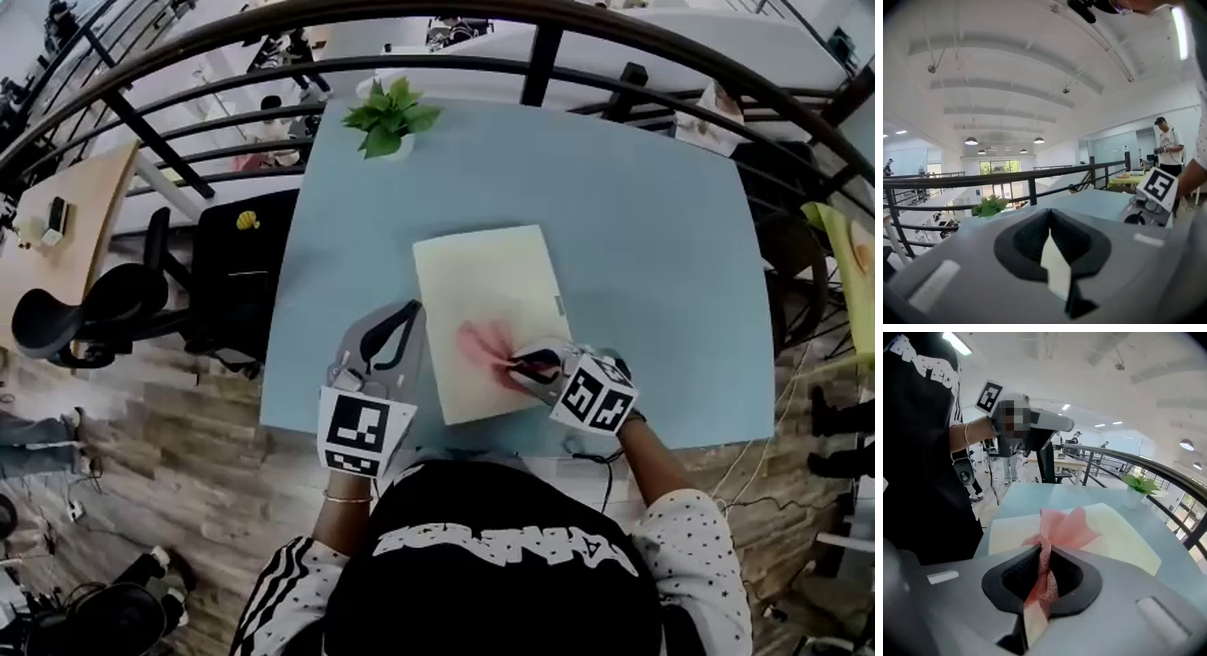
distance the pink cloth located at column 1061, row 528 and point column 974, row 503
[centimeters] 194.9cm
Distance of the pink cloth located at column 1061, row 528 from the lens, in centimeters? 11.9cm
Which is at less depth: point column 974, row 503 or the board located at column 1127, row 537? the board located at column 1127, row 537
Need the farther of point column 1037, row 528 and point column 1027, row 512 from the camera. point column 1027, row 512
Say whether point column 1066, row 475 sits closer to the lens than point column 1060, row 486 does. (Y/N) N
